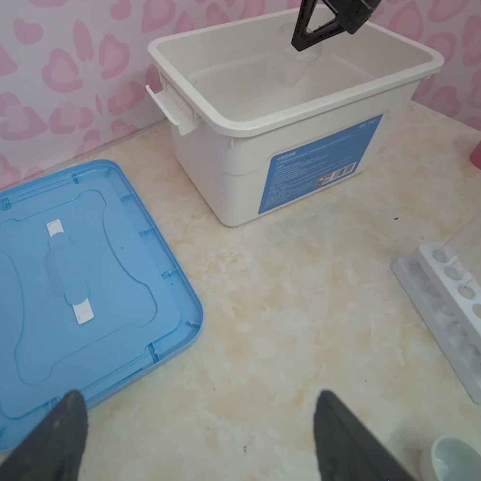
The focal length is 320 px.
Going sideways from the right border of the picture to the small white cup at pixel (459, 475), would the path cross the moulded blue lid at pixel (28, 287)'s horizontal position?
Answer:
No.
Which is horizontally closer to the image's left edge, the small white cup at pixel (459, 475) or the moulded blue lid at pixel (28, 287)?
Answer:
The moulded blue lid.
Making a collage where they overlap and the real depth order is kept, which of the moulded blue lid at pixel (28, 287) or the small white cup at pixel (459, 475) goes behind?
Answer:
The moulded blue lid.
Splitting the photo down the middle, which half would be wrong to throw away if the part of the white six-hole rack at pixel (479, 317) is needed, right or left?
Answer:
Right.
